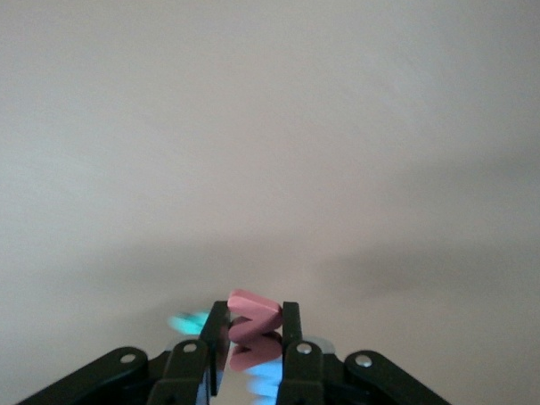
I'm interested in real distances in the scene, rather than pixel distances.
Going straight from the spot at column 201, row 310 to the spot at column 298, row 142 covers 0.14 m.
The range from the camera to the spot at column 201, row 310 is 0.25 m.
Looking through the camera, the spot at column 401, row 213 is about 0.23 m away.
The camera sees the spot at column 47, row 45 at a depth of 0.24 m.
